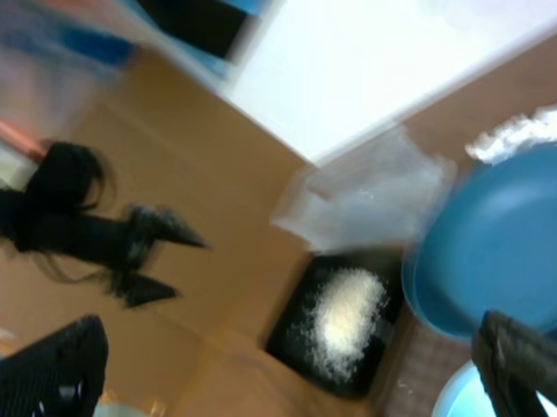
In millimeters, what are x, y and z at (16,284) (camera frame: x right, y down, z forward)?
(-594, 173, 858)

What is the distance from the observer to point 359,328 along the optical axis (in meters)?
0.486

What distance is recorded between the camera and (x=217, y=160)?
109.2 centimetres

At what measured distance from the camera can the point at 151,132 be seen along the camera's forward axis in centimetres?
103.2

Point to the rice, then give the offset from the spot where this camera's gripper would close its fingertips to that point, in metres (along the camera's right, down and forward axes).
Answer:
(347, 313), offset (0.096, 0.113, 0.433)

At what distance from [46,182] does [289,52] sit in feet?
1.960

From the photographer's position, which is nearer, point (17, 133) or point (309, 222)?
point (309, 222)

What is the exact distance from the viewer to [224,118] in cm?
112.3

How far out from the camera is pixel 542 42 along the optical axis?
0.502 m

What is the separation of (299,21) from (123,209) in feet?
2.034

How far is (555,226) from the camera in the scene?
32.6 cm

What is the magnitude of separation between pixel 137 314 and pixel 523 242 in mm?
861

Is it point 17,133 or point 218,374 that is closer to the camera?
point 218,374

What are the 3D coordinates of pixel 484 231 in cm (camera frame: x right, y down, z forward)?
(21.5, 2.4, 38.9)

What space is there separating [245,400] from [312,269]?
0.253m

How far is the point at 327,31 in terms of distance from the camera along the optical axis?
734 mm

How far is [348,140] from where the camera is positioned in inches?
39.42

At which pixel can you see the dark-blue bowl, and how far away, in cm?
(532,243), 33.7 cm

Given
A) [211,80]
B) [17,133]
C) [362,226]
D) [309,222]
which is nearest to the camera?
[362,226]
